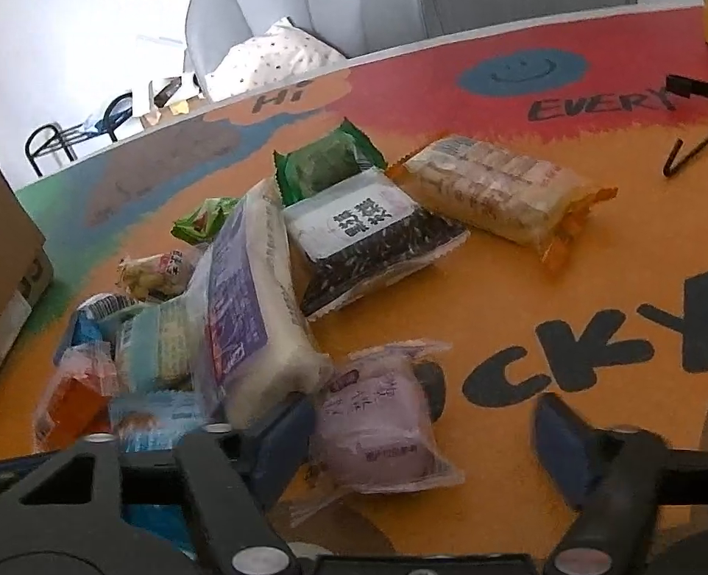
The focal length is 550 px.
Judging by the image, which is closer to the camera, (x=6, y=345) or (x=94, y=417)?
(x=94, y=417)

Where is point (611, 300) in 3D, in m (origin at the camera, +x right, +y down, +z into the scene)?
(0.095, 0.005, 0.189)

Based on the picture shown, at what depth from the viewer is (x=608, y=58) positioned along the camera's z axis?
0.346 m

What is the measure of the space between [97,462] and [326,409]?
8.6 centimetres

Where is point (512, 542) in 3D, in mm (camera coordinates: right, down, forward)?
(43, 72, 138)

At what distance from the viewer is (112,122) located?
72.09 inches

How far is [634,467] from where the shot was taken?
0.077 meters

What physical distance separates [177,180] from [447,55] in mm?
246

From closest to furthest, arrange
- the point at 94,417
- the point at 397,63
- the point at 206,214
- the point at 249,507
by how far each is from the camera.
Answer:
the point at 249,507 < the point at 94,417 < the point at 206,214 < the point at 397,63

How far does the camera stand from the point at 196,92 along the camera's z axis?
1.794 metres

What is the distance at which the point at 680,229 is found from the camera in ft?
0.660

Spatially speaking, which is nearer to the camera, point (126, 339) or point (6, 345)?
point (126, 339)

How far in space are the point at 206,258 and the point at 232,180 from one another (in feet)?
0.508

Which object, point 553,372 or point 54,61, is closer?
point 553,372

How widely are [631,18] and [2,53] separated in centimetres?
261.7

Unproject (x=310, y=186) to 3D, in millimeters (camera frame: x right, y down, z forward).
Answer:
(-23, -51, 280)

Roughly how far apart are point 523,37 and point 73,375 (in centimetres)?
42.2

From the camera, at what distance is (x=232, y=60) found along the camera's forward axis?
91.4 cm

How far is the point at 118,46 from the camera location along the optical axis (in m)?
1.952

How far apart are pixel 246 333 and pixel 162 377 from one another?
0.057 meters

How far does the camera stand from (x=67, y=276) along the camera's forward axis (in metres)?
0.358

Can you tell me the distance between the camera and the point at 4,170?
2434 mm

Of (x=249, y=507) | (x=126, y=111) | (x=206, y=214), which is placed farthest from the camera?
(x=126, y=111)
